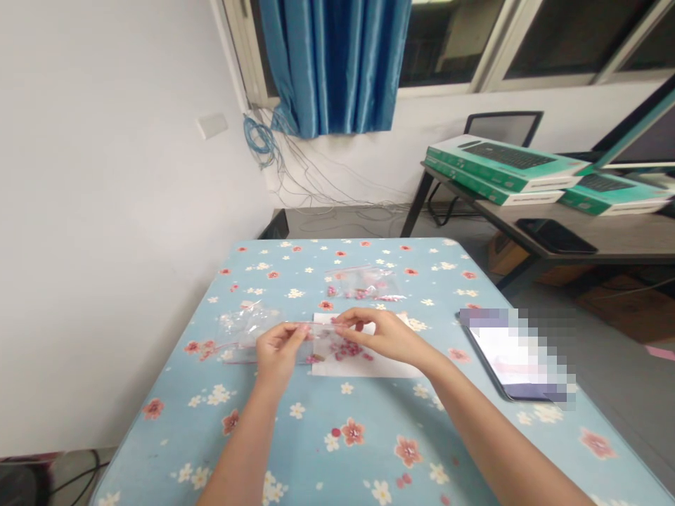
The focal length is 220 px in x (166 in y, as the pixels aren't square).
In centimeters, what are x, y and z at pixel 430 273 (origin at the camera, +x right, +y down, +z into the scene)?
(19.9, 6.0, 52.5)

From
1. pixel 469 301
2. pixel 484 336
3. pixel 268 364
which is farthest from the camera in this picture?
pixel 469 301

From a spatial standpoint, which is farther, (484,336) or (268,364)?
(484,336)

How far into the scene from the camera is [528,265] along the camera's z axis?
0.558 metres

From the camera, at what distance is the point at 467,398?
24.7 centimetres

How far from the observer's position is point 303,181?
190.3 centimetres

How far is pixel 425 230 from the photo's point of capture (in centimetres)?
190.0

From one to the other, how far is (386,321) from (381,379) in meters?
0.138

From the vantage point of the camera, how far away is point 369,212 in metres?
2.083

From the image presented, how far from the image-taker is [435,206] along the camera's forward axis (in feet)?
6.875

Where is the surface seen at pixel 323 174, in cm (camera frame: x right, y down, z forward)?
(-12.5, -86.5, 185.7)

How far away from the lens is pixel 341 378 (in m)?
0.332

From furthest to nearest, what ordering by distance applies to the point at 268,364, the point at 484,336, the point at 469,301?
the point at 469,301 → the point at 484,336 → the point at 268,364

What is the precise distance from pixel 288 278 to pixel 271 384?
0.274m

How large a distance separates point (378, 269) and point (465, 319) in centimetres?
19.3

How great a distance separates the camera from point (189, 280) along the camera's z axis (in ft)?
2.138

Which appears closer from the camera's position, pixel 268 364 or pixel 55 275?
pixel 268 364

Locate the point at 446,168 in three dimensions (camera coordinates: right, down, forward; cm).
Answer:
(39.5, -41.8, 89.8)

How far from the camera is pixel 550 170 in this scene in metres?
0.644

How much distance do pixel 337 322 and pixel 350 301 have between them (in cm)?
12.9

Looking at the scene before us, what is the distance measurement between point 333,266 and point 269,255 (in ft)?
0.565

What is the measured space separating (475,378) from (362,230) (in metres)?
1.557
